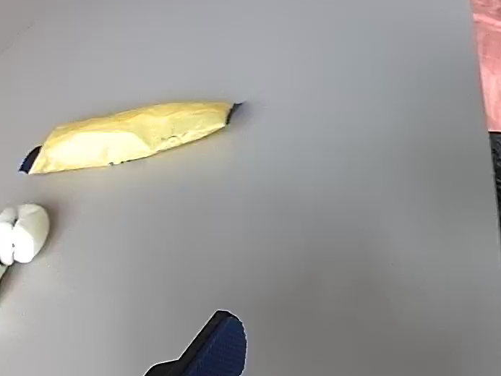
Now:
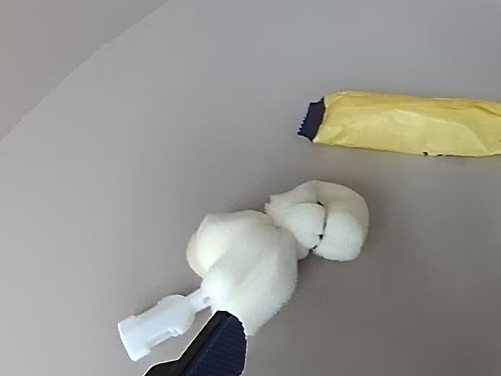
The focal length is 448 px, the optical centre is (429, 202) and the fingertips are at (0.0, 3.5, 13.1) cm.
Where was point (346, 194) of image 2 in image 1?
[33, 211]
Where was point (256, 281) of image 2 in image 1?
out of view
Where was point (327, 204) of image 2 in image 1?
[15, 223]
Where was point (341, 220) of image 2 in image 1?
[20, 233]
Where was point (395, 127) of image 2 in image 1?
[80, 148]
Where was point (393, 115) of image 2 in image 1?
[77, 138]
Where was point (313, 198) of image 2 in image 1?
[12, 219]
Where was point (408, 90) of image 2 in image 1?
[107, 110]
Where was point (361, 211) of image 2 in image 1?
[40, 224]
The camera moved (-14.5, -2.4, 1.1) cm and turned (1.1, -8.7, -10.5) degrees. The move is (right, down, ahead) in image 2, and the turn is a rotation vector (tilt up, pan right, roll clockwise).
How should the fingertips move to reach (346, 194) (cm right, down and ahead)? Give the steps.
Same point in image 1: (33, 211)
Lens distortion: too large to triangulate
Depth by eye: about 18.4 cm
Right of the camera = (x - centre x) * depth / focal length = (346 - 429) * 18.4 / 448 = -3.4 cm
Down from the camera = (y - centre y) * depth / focal length = (194 - 202) * 18.4 / 448 = -0.3 cm
From the fingertips = (right, down, depth) - fingertips = (-3.4, -0.3, 18.4) - (0.0, 3.5, 13.1) = (-3.4, -3.8, 5.3) cm
Between the fingers? no
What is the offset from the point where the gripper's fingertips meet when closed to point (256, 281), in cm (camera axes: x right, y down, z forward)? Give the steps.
Same point in image 1: out of view, so can't triangulate
Depth by eye: about 14.7 cm
Right of the camera: about -6.1 cm
Down from the camera: about 2.8 cm
From the fingertips = (right, down, depth) - fingertips = (-6.1, 2.8, 14.7) - (0.0, 3.5, 13.1) = (-6.1, -0.7, 1.6) cm
Between the fingers? no
